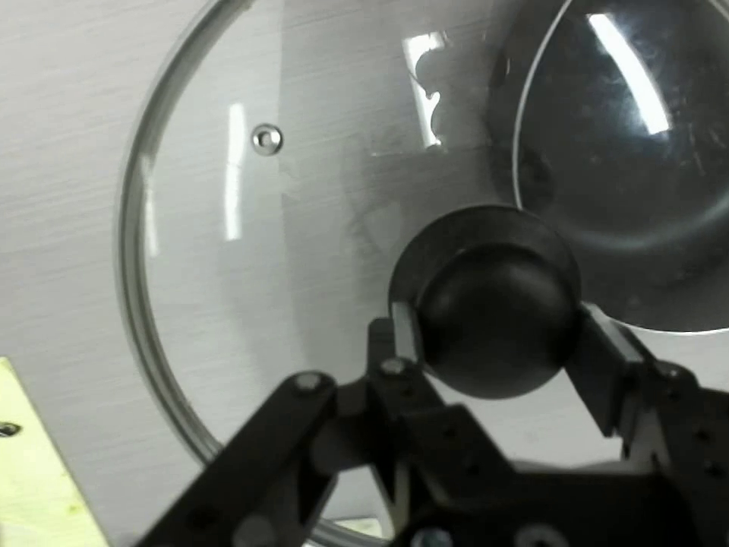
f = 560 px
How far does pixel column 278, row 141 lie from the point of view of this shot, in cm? 39.1
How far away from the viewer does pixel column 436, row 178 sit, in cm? 39.9
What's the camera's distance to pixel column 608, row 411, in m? 0.137
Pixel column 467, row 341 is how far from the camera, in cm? 15.5
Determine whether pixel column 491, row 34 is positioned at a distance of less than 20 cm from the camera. No.
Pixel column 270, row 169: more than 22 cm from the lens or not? Yes.
